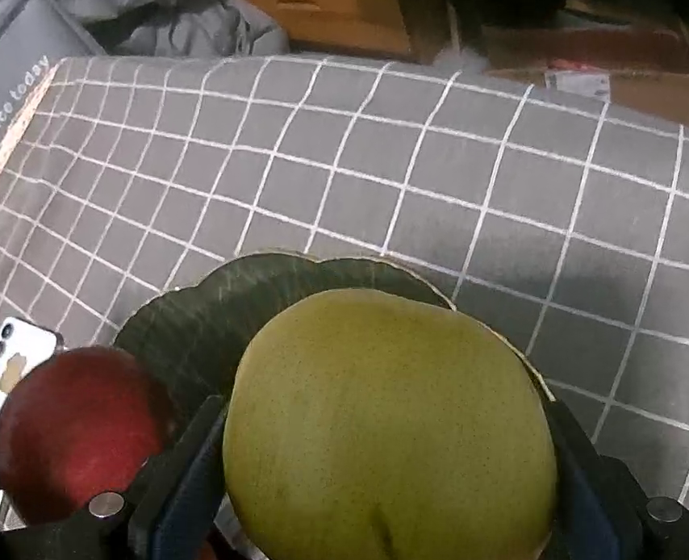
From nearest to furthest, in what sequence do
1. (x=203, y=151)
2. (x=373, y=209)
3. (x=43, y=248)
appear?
(x=373, y=209) → (x=203, y=151) → (x=43, y=248)

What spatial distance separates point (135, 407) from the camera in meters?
0.148

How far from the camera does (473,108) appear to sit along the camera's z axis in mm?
231

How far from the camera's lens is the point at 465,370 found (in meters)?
0.084

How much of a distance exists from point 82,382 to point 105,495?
0.080m

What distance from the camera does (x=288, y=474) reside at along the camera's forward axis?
0.079m

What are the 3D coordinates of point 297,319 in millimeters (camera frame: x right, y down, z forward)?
(-9, 8, 94)

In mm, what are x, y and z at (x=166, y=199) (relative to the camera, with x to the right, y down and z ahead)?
(-116, -52, 306)

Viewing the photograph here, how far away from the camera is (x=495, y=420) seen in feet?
0.268

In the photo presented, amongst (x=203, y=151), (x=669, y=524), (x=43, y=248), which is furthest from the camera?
(x=43, y=248)

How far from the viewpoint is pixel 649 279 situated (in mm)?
178

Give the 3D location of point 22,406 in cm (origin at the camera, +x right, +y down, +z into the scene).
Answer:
(-11.0, 4.2, 13.9)

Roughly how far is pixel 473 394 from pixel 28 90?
0.525 meters

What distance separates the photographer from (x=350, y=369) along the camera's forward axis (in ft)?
0.271

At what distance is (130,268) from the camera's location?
0.301 metres

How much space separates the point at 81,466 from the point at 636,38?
26.51 inches

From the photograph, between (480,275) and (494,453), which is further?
(480,275)

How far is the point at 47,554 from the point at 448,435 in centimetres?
7.5

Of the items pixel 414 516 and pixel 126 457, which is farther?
pixel 126 457

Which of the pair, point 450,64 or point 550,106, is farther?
point 450,64

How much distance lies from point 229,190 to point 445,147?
0.420ft

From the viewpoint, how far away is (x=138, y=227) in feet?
1.013

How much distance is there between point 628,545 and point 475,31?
75.9 centimetres
